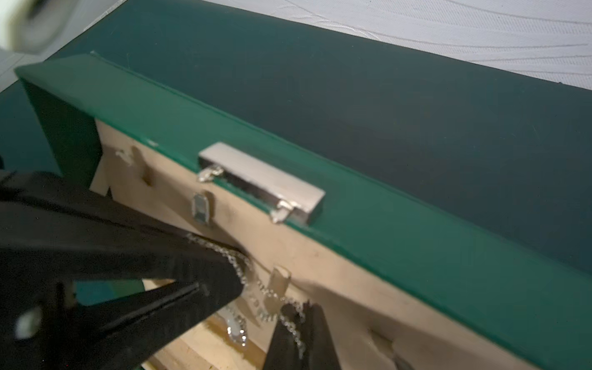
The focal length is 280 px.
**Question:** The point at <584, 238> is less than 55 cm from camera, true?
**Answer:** Yes

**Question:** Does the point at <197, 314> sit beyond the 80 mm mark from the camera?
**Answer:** Yes

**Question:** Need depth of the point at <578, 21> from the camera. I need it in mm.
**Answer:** 325 mm

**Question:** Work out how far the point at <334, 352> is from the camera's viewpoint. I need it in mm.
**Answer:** 75 mm

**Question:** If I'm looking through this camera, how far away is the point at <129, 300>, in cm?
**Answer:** 9.8 cm

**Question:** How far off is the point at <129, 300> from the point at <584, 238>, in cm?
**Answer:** 38.0 cm

